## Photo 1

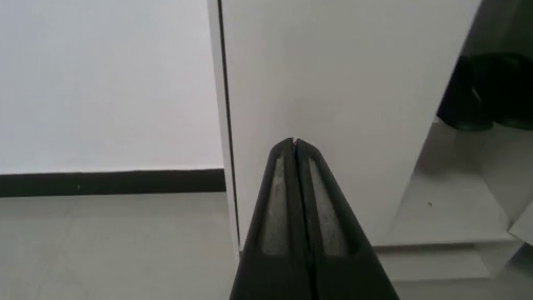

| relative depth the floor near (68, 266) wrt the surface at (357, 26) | 36.6 cm. |
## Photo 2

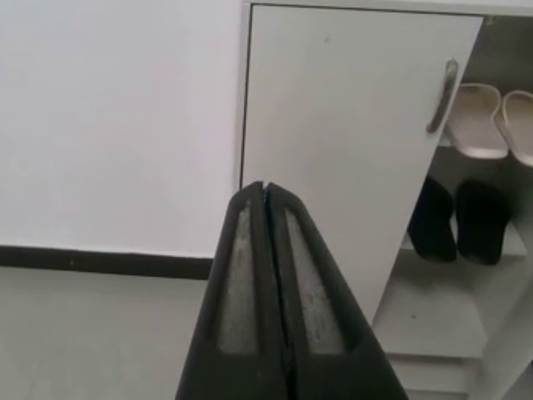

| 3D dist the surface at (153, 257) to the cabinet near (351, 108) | 71.4 cm. |
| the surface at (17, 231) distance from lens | 113.4 cm. |
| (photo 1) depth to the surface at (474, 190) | 67.6 cm. |
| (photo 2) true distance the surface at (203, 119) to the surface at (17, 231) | 54.4 cm. |
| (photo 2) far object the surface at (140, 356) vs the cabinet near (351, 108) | The surface at (140, 356). |
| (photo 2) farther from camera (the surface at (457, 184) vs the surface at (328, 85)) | The surface at (457, 184). |
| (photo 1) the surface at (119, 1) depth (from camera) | 57.5 cm. |
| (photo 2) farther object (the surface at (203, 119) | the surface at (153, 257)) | The surface at (153, 257). |
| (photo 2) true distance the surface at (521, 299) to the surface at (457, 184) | 24.7 cm. |
